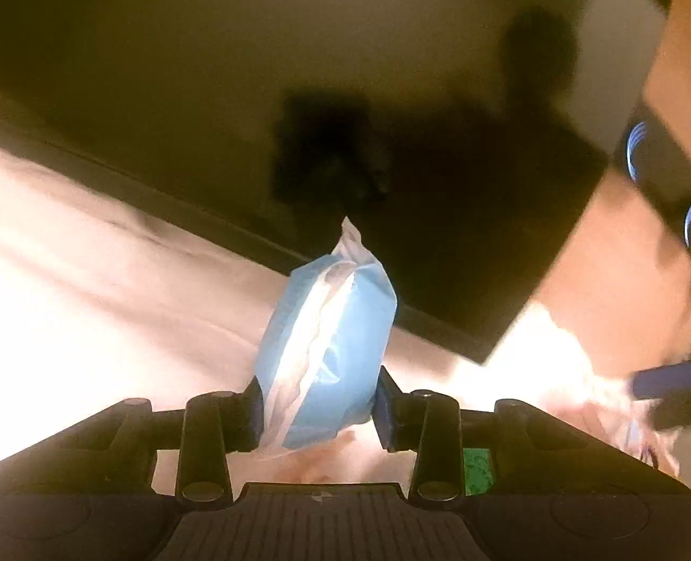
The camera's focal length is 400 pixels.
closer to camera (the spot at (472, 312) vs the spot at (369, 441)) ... the spot at (369, 441)
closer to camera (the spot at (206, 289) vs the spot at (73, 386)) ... the spot at (73, 386)
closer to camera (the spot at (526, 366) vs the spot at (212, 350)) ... the spot at (212, 350)
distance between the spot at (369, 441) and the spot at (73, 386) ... 17.7 cm
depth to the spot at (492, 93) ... 23.0 cm
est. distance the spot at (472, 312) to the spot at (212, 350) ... 18.7 cm
